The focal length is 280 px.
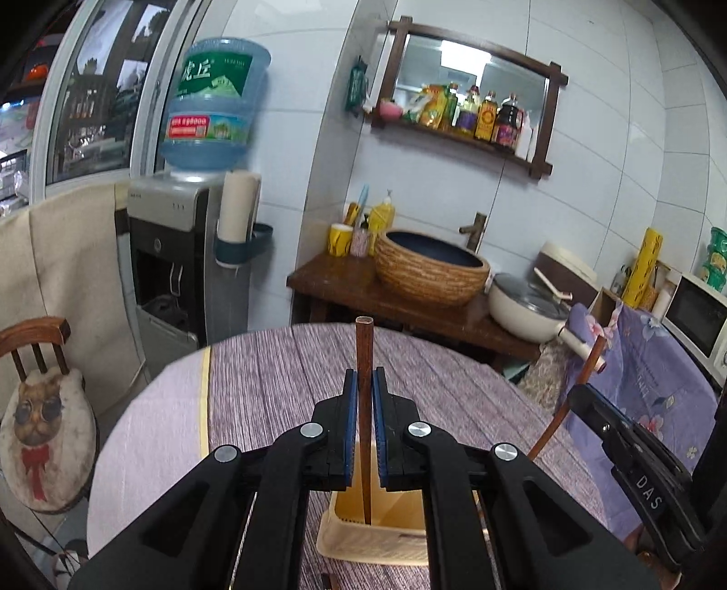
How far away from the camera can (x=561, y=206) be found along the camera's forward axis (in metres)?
0.90

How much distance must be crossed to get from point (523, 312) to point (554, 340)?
0.560ft

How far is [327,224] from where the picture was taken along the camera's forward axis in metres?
0.98

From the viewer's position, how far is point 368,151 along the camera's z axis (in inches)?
39.47

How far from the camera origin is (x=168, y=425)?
27.7cm

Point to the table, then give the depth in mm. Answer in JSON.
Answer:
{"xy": [282, 377], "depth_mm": 427}

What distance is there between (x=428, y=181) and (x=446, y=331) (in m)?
0.62

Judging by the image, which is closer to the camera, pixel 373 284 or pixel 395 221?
pixel 373 284

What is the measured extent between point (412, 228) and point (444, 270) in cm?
44.1

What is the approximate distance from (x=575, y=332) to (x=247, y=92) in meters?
1.11

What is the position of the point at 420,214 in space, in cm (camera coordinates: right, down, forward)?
(22.5, -36.1, 106.4)

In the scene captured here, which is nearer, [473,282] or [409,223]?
[473,282]

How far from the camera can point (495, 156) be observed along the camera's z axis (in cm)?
89.8

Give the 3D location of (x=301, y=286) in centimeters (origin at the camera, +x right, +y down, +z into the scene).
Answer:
(-18.2, -5.4, 78.7)

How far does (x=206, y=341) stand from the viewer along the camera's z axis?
0.72 m

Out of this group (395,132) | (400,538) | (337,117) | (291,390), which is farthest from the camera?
(395,132)

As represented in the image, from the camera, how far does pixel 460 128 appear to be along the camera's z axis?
81.8 centimetres

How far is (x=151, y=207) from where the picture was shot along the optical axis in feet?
1.72
